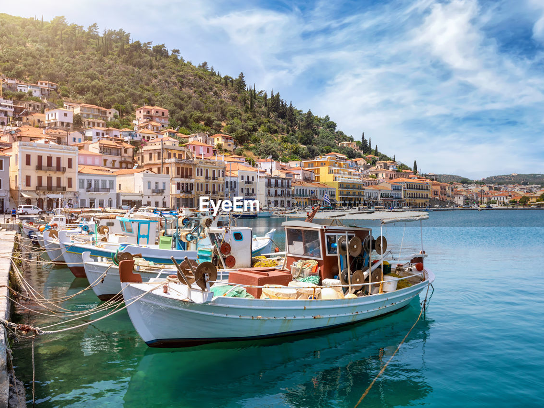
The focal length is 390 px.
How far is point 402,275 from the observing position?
14.4m

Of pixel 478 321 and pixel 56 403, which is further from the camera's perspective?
pixel 478 321

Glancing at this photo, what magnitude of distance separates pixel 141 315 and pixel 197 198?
59.1 m

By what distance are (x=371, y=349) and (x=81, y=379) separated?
7.14 metres

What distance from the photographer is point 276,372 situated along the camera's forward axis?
9.05 meters

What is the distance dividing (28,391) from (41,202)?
48116 mm

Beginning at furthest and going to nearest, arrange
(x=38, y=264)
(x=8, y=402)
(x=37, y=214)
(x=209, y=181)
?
(x=209, y=181) > (x=37, y=214) > (x=38, y=264) > (x=8, y=402)

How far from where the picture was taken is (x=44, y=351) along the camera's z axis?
9.90 meters

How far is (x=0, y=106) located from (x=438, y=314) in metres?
92.2

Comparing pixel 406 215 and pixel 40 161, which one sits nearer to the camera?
pixel 406 215

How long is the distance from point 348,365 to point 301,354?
1210 mm

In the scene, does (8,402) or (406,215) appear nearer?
(8,402)

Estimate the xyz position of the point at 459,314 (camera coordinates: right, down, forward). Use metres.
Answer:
(6.77, 3.98, 14.09)

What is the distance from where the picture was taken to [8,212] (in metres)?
46.4

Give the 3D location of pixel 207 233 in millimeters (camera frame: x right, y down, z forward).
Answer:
(-2168, 989, 13284)

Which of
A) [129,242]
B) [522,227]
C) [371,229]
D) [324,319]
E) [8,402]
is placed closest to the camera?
[8,402]

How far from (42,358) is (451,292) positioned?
51.3ft

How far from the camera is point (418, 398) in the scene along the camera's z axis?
8105 mm

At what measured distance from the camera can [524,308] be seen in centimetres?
1476

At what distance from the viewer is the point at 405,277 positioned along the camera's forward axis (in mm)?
12817

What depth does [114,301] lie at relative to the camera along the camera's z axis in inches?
418

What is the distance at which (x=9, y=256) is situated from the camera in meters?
13.9

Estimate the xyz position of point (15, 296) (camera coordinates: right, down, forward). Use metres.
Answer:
(-8.89, 3.20, 13.70)
